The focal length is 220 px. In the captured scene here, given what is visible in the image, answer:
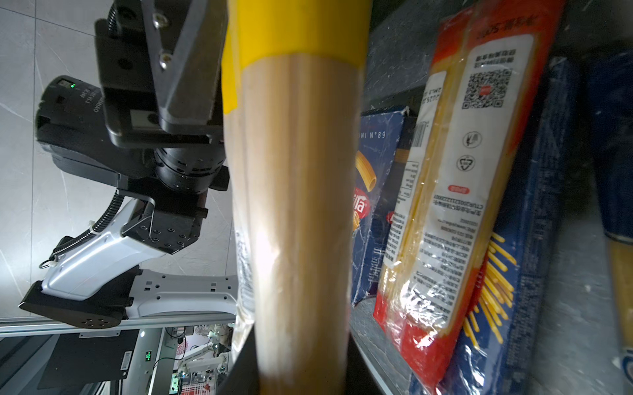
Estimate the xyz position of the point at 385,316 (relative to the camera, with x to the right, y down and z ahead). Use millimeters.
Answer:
(77, 104, 207)

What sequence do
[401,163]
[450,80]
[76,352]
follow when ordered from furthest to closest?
[76,352] → [401,163] → [450,80]

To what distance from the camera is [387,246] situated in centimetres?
21.3

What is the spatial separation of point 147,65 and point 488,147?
209 millimetres

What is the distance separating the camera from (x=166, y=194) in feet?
0.698

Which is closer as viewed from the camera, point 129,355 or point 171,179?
point 171,179

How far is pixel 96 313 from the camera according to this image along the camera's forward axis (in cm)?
33.0

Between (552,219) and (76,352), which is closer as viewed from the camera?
(552,219)

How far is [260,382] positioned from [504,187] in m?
0.178

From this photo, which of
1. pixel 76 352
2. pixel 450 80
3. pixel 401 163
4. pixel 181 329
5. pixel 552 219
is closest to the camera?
pixel 552 219

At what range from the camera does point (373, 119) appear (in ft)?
0.820

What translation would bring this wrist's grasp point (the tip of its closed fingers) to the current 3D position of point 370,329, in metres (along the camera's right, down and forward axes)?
(0.097, 0.126, 0.221)

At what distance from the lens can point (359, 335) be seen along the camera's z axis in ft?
1.097

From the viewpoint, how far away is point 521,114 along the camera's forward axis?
139 millimetres

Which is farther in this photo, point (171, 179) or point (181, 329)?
point (181, 329)

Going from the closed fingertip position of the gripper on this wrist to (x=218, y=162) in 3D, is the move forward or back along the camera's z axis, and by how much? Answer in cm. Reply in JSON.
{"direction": "forward", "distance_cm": 7.7}

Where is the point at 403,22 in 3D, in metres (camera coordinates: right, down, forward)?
(0.144, -0.235, 0.317)

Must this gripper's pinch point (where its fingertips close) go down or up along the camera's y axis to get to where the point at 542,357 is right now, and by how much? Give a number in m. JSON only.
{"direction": "down", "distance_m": 0.051}

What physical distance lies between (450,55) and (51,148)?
0.993 feet

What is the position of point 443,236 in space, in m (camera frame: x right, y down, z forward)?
(0.105, 0.027, 0.165)

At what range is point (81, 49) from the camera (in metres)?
0.554

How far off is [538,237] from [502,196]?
0.029m

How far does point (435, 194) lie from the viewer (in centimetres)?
17.3

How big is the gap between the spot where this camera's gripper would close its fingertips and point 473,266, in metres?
0.135

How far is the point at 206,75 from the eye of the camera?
0.311ft

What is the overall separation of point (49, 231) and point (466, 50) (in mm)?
931

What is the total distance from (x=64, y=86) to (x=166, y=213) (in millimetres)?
109
